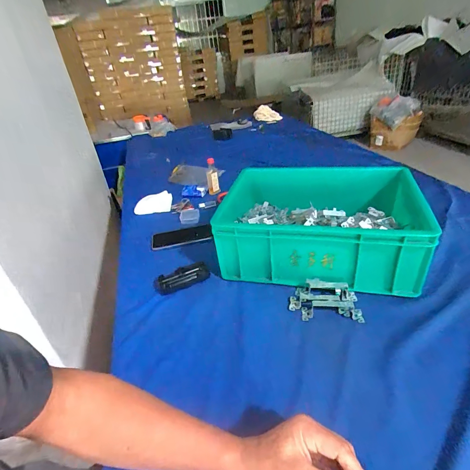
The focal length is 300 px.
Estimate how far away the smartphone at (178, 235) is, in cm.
82.0
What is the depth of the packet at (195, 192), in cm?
105.7
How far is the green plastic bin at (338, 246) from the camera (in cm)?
69.3
